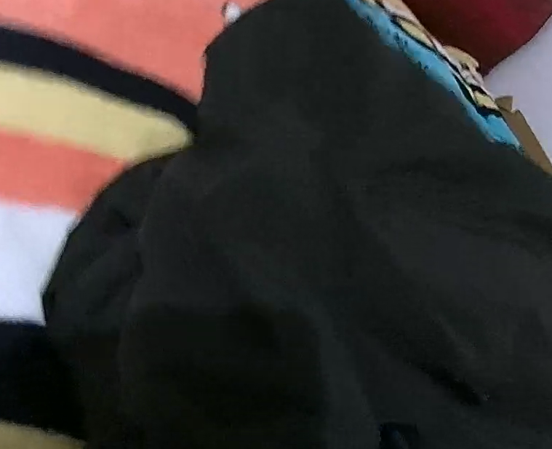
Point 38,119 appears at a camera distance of 7.1 inches.
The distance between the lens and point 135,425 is 3.6 inches.
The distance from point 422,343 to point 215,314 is 2.2 inches.
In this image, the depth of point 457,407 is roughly 4.4 inches.
